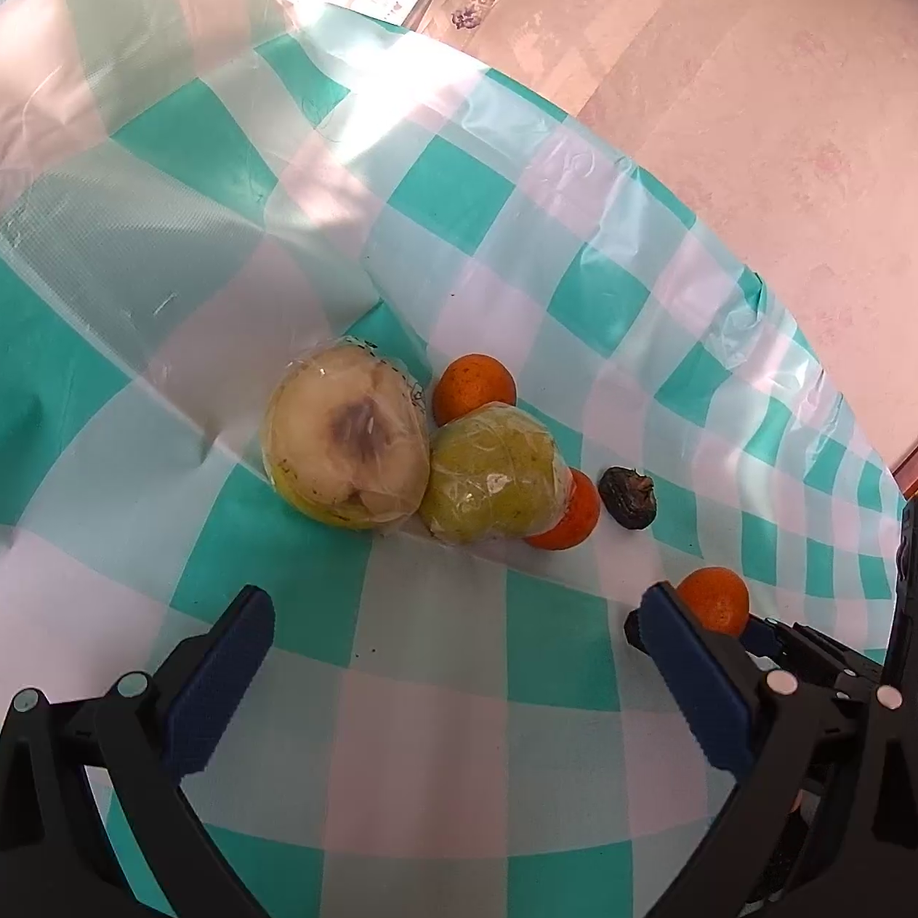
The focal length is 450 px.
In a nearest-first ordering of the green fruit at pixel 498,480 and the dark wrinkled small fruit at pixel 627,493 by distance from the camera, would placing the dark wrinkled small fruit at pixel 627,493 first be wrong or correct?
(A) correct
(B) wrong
B
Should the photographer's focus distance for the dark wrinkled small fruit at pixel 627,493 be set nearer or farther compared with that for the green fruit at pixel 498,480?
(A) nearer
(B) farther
B
